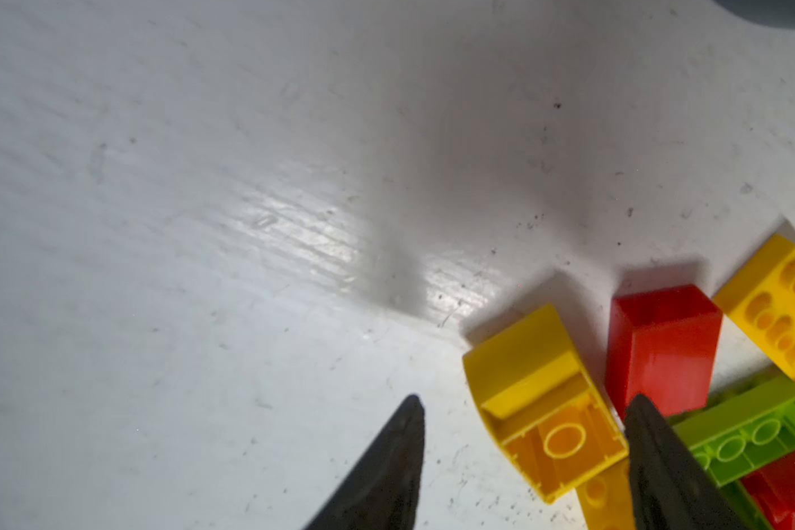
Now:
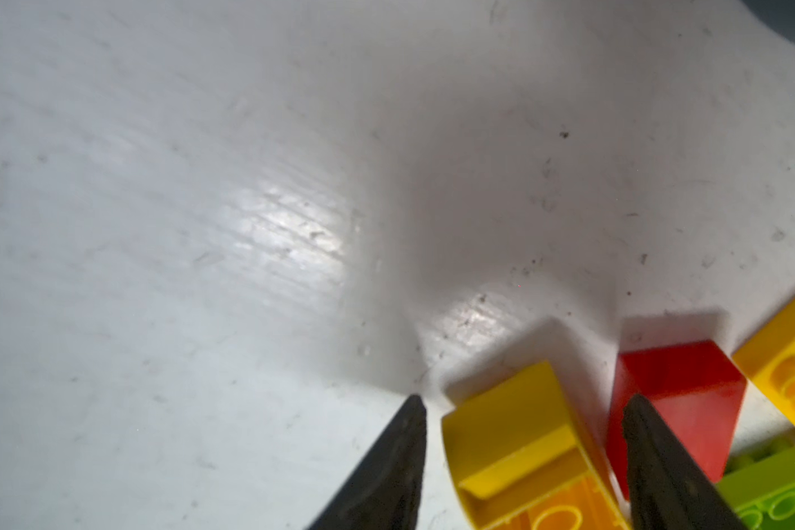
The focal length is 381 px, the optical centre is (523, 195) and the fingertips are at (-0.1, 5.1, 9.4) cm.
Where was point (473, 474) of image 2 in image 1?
[493, 397]
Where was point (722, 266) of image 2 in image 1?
[699, 217]
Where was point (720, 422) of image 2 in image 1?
[703, 358]
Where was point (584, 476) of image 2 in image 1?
[586, 393]
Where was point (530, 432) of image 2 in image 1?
[539, 361]
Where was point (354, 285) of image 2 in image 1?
[385, 242]
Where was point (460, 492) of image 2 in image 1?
[483, 412]
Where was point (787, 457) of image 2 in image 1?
[765, 389]
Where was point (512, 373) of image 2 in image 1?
[520, 317]
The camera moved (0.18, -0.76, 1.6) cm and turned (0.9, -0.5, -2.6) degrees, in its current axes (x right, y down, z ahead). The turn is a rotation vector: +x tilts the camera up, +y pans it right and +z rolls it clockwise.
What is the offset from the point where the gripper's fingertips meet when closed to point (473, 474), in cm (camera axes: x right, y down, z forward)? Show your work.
Match in image 1: (493, 397)
Lens distortion: small
Without the rotation = (493, 397) rotated by (-0.9, 0.5, 2.6) degrees = (487, 403)
Parallax in y = 403 − 474 = -71 px
Pixels from centre = 403 − 195 = 208 px
Depth = (focal length × move down − pixels from centre × move ahead) / parallax = (381 × (-0.76) − 208 × 1.6) / (-71) = (-289.56 − 332.8) / (-71) = -622.36 / (-71) = 8.8 cm
Right of the camera ≈ -1.2 cm
Down from the camera ≈ 6.0 cm
Offset = (right, down, depth) − fingertips = (-1.2, 6.0, 8.8) − (-0.1, 5.1, 9.4) = (-1.1, 0.9, -0.6) cm
Between the fingers? yes
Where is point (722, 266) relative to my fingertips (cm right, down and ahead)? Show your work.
Match in image 1: (699, 217)
Lens distortion: small
Without the rotation = (699, 217) rotated by (-0.9, 0.5, 2.6) degrees = (702, 231)
Parallax in y = 231 − 266 = -35 px
Pixels from centre = 231 − 195 = 36 px
Depth = (focal length × move down − pixels from centre × move ahead) / parallax = (381 × (-0.76) − 36 × 1.6) / (-35) = (-289.56 − 57.6) / (-35) = -347.16 / (-35) = 9.9 cm
Right of the camera ≈ 5.2 cm
Down from the camera ≈ 1.7 cm
Offset = (right, down, depth) − fingertips = (5.2, 1.7, 9.9) − (-0.1, 5.1, 9.4) = (5.3, -3.4, 0.5) cm
Between the fingers? no
